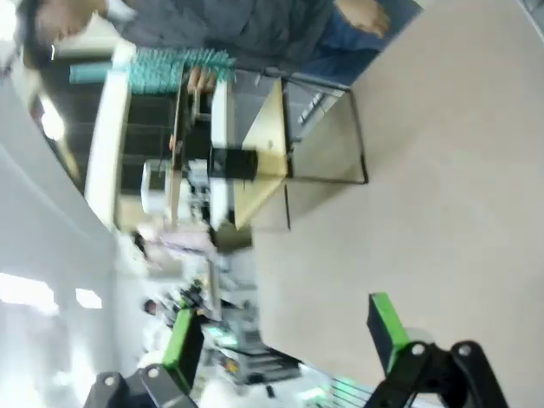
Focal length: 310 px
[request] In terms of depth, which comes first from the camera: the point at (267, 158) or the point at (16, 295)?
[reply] The point at (267, 158)
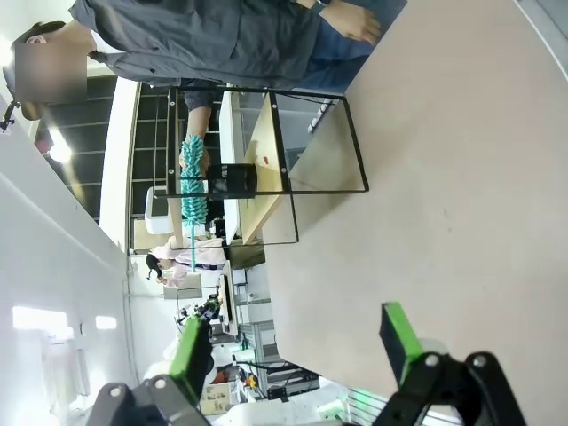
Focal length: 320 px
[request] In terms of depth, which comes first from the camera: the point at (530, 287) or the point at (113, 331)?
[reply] The point at (530, 287)
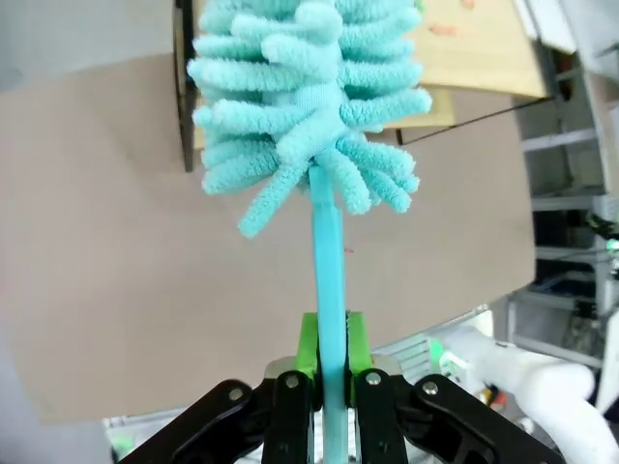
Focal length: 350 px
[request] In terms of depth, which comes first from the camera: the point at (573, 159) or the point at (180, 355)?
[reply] The point at (180, 355)
